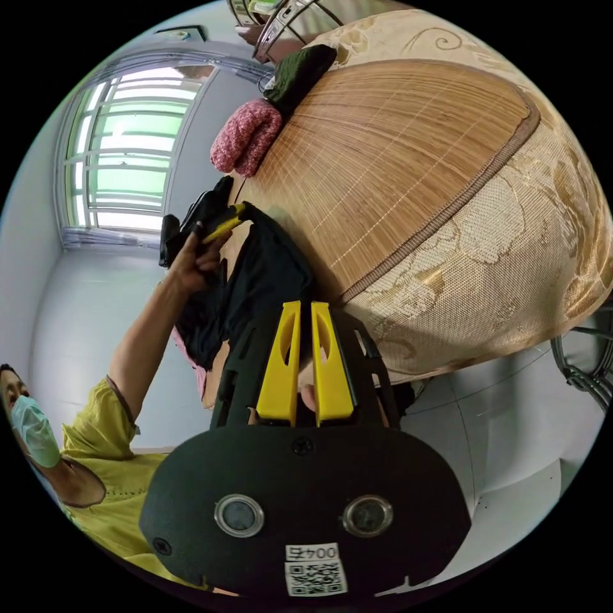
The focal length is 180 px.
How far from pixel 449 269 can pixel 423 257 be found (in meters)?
0.03

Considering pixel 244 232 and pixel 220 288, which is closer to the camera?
pixel 244 232

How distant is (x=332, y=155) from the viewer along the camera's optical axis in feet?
0.74

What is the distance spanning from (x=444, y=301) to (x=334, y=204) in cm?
18.7

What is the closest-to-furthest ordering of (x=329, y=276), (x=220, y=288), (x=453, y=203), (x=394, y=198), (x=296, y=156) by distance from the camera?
(x=453, y=203) < (x=394, y=198) < (x=329, y=276) < (x=296, y=156) < (x=220, y=288)

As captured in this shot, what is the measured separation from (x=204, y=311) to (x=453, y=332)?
102.8 cm

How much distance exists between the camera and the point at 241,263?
52.0 cm

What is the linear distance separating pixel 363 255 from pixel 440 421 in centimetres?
79.3

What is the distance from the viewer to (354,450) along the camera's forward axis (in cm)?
4.3

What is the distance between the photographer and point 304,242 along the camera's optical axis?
0.27 metres

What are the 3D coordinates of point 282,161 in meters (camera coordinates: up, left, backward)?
(0.409, 0.071, -0.386)

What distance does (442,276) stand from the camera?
0.12 meters

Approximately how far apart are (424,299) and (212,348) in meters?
0.95

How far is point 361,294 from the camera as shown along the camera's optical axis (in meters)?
0.18

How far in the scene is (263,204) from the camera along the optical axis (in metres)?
0.45

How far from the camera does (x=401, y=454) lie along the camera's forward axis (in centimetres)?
4.0

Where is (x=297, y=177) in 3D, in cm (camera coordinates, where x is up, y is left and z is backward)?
(27.5, 2.2, -30.9)

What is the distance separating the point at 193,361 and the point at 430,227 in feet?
4.60

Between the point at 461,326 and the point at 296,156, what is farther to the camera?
the point at 296,156

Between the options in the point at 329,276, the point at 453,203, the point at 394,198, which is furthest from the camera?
the point at 329,276

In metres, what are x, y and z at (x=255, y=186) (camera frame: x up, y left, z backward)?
(0.448, 0.191, -0.537)

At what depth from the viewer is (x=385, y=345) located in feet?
0.56

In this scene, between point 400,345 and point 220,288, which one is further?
point 220,288
